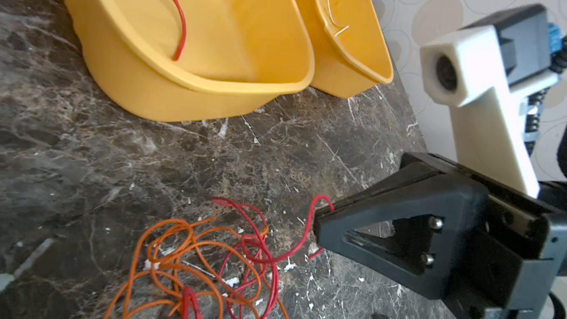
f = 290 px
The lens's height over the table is one hundred seventy-one millimetres.
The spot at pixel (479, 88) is one hundred fifty-eight millimetres above the table.
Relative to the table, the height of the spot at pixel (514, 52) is one hundred seventy-four millimetres.
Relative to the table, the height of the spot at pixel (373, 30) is fifty-eight millimetres.
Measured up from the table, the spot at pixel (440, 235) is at one hundred eighteen millimetres.
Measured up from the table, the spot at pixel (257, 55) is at eighteen millimetres.
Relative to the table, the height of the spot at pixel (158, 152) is zero millimetres.
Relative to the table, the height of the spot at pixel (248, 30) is seventeen millimetres.
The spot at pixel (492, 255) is one hundred thirty-six millimetres above the table.
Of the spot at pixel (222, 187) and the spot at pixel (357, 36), the spot at pixel (357, 36) is higher.
